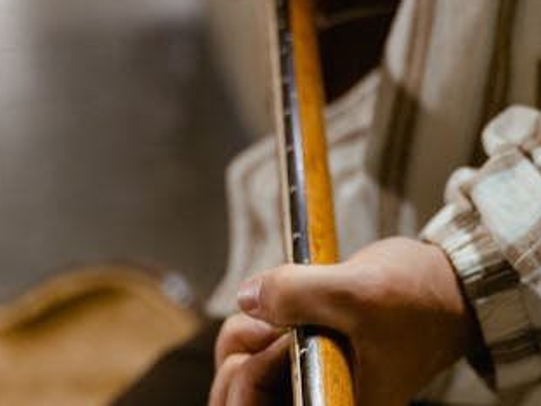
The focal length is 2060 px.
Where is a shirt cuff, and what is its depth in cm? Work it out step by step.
Position in the image: (489, 299)
Opposite edges: (451, 205), (524, 387)
Apparent size = sqrt((524 - 451)**2 + (387 - 205)**2) = 196 px
True size ~ 8.7 cm
Depth = focal length * true size / apparent size = 2060 * 8.7 / 196 = 91.4 cm
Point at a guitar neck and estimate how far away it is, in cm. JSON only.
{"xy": [306, 181], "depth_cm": 95.1}
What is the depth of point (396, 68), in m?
1.051
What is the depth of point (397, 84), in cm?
105.1
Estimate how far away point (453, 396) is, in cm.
105.9
